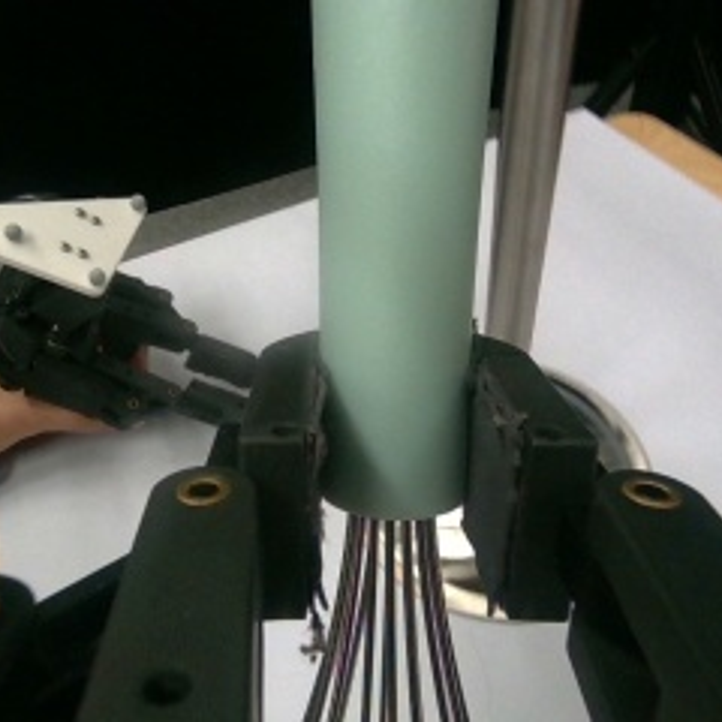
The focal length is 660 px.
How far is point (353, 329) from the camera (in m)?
0.090
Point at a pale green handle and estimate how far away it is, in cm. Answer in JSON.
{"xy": [401, 49], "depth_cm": 7.8}
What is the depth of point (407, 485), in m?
0.095
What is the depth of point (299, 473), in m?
0.075
